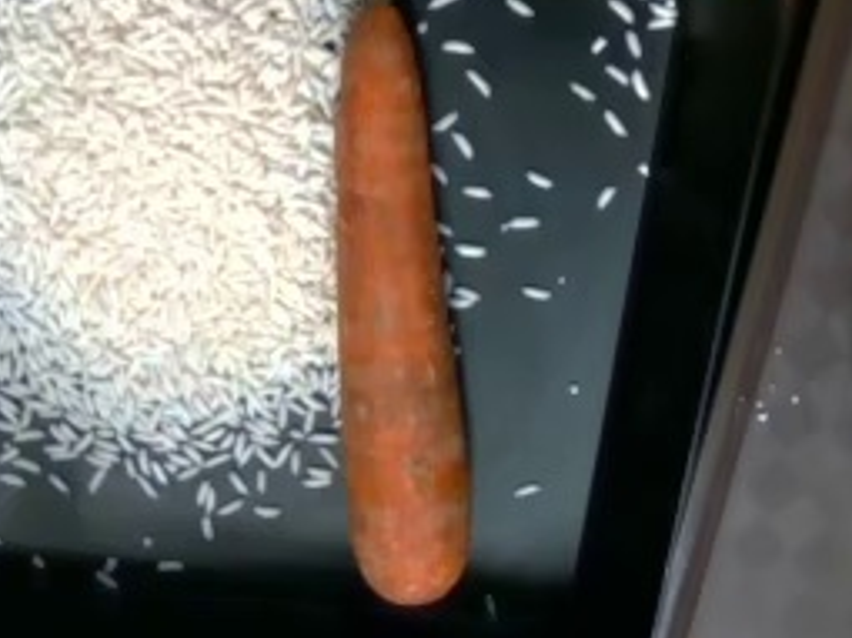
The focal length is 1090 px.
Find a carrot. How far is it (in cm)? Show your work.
Pixel: (402, 419)
Edge pixels: (377, 4), (416, 601)
Size in the image = sqrt((416 - 377)^2 + (601 - 4)^2) = 598 px
Physical size ≈ 12.9 cm
Distance = focal length * physical size / size in the image = 1090 * 12.9 / 598 = 23.5 cm
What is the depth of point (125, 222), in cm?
23.3
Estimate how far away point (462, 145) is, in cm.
24.0
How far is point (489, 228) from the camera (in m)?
0.245
